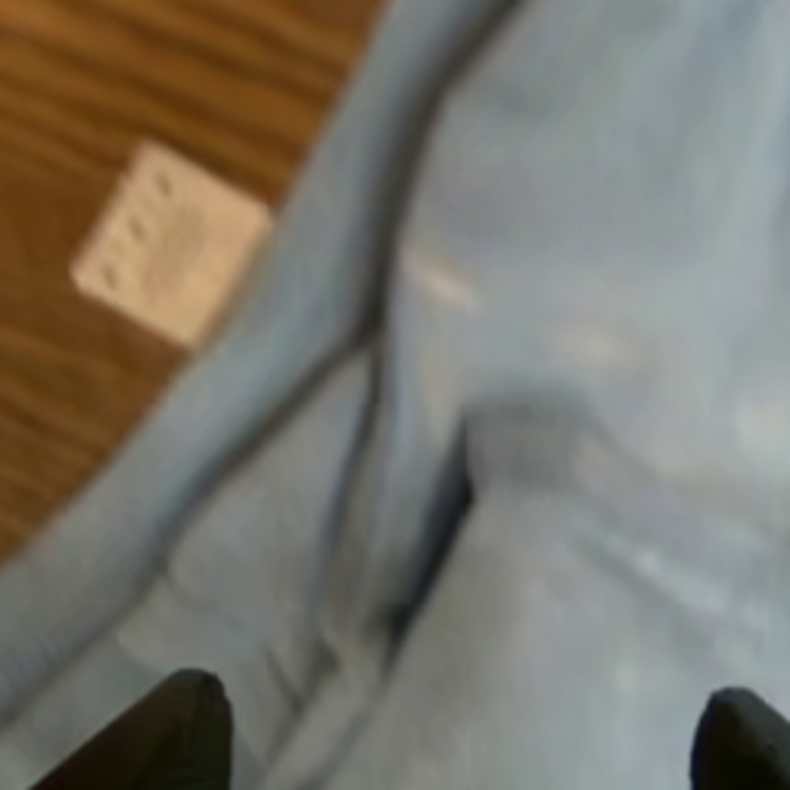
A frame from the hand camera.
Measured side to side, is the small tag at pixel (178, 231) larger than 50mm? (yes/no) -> No
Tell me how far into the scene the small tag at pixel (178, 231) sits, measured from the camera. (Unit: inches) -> ~6.5in
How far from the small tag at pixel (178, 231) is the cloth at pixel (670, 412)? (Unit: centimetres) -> ~8.6cm
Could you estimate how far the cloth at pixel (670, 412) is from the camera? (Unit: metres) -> ~0.167m
